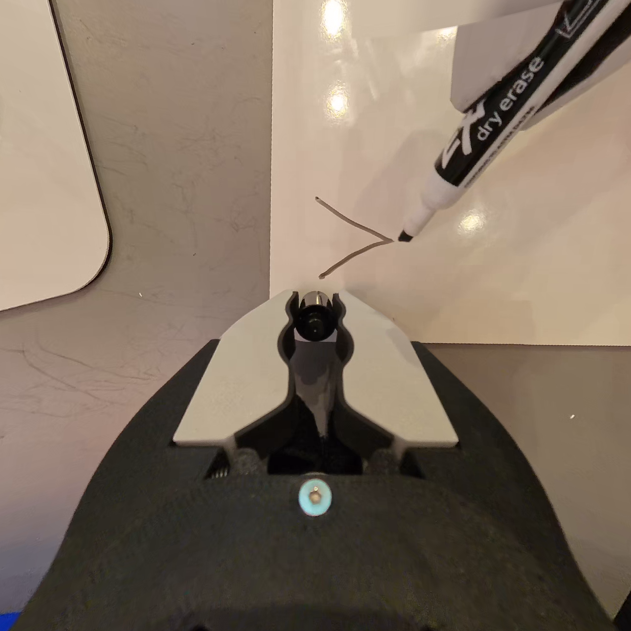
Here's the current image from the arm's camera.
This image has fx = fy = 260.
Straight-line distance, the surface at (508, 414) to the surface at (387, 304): 0.09 metres.
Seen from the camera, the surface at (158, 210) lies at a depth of 0.15 metres.
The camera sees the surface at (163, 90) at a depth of 0.15 metres.
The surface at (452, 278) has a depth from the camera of 0.15 metres.
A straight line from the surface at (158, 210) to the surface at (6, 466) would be 0.16 metres long.
